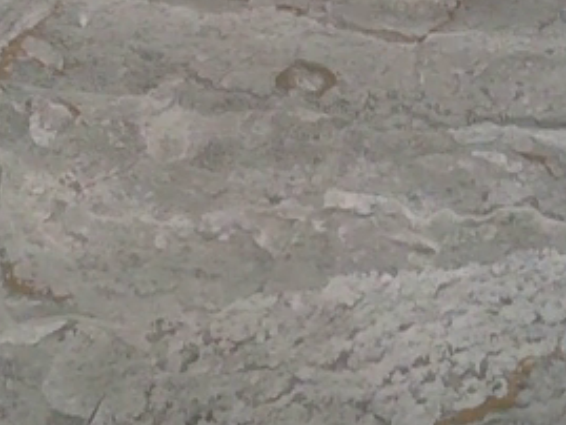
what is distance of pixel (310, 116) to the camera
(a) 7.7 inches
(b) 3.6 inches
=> a
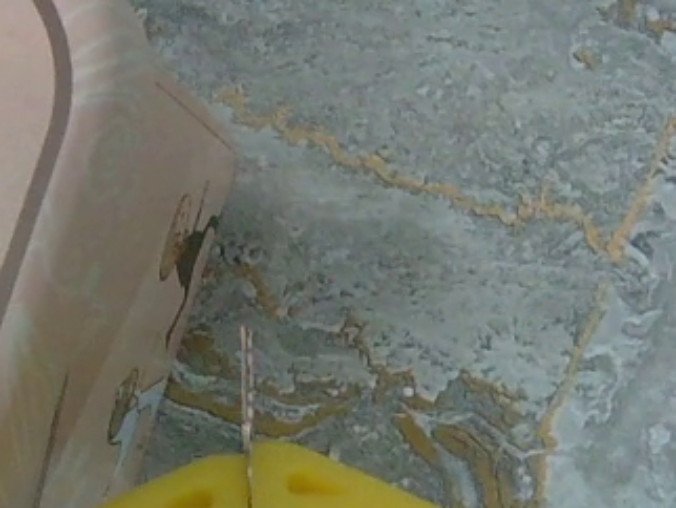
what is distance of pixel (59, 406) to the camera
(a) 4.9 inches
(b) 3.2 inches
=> b
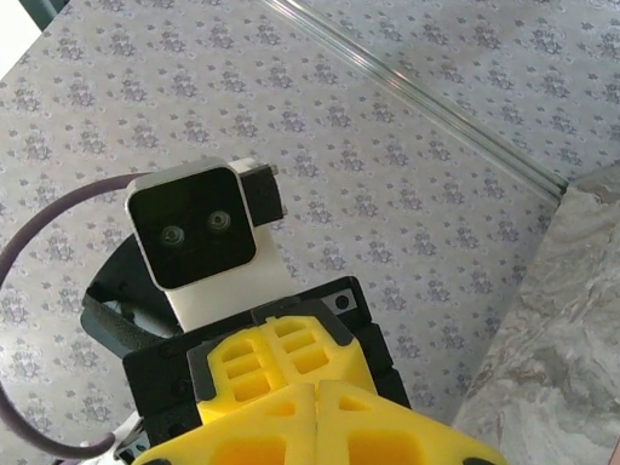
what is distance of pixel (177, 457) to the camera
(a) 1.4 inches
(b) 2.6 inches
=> b
